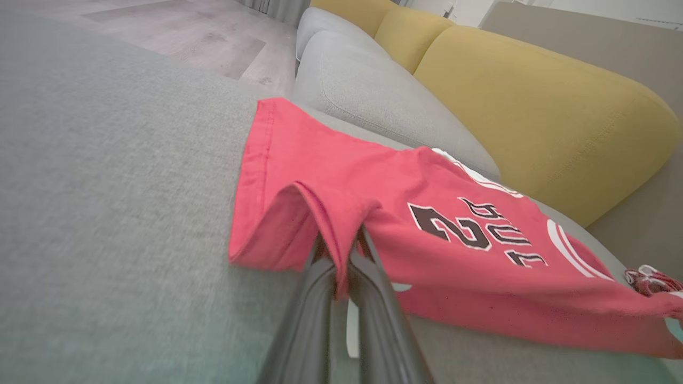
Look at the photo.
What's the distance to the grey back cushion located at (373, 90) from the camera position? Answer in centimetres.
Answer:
63.5
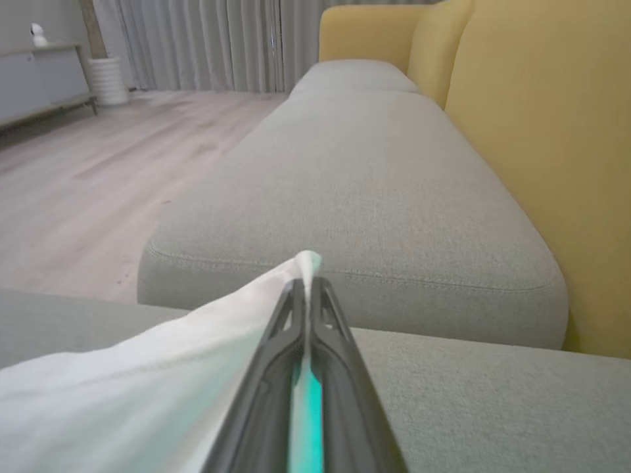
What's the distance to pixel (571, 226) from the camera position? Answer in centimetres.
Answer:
44.1
